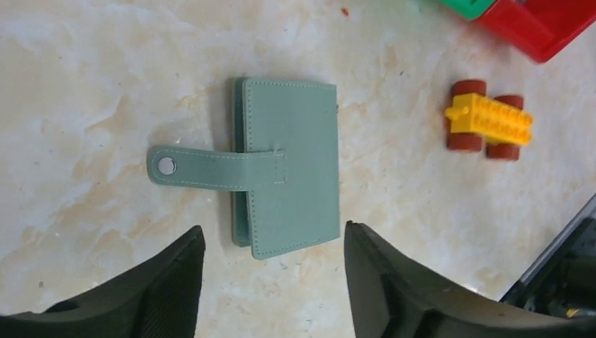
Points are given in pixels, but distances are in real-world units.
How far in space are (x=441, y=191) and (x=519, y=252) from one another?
158 millimetres

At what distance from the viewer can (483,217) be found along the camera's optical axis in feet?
1.300

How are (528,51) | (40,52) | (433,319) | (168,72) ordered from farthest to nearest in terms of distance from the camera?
(528,51) > (168,72) > (40,52) > (433,319)

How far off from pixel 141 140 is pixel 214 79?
0.057 m

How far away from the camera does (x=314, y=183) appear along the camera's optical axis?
0.256 metres

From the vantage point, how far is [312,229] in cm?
25.3

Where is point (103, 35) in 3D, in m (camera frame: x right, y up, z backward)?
(-0.100, 0.069, -0.198)

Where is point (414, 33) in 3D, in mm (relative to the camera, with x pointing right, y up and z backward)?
(97, 112, -334)

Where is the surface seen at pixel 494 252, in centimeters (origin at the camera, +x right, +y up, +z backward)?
(20.2, -8.6, -40.9)

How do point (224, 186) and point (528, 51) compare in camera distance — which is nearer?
point (224, 186)

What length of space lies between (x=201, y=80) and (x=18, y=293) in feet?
0.474

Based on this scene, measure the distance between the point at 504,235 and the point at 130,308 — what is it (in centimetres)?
42.8

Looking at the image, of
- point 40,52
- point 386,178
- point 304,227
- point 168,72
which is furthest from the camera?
point 386,178

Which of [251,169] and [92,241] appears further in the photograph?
[251,169]

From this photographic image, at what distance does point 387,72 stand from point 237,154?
6.19 inches

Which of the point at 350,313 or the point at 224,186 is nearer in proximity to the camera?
the point at 224,186

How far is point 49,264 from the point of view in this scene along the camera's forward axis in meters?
0.184

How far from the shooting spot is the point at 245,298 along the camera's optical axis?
24.6 cm

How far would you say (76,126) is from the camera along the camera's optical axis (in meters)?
0.191

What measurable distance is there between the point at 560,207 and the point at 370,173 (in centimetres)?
32.7

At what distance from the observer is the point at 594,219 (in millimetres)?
534

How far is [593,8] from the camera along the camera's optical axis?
0.368m

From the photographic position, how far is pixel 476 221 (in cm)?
39.0
